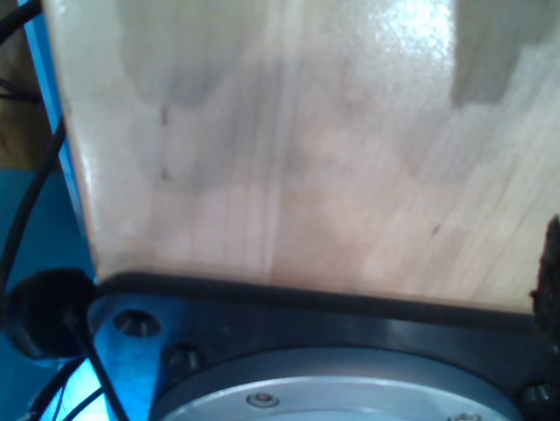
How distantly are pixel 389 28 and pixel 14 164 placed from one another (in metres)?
1.260

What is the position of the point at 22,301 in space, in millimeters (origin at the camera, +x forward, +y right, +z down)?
(140, -66, 23)

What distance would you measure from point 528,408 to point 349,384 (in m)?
0.066

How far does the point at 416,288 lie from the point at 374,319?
0.043 ft

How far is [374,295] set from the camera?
0.449ft

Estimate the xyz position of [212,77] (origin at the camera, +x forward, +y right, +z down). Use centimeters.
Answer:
(9.8, -1.2, -2.4)

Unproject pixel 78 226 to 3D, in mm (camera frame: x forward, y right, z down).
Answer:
(1057, -391, 31)

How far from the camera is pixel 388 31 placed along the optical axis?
0.299ft

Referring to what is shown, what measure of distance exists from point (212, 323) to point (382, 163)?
0.200 ft

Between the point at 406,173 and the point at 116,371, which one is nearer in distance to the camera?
the point at 406,173

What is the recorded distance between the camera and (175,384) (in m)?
0.146

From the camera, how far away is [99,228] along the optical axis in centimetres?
12.4

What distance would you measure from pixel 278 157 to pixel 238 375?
0.060 metres

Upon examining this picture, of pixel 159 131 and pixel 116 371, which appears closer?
pixel 159 131

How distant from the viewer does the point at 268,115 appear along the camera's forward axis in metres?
0.103

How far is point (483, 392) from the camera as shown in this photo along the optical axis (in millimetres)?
141

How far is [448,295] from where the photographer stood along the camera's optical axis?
0.446 ft

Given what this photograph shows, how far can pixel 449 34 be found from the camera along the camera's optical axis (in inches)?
3.58

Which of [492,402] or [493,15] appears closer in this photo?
[493,15]

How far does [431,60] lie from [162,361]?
0.106 metres

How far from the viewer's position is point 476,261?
0.418 ft
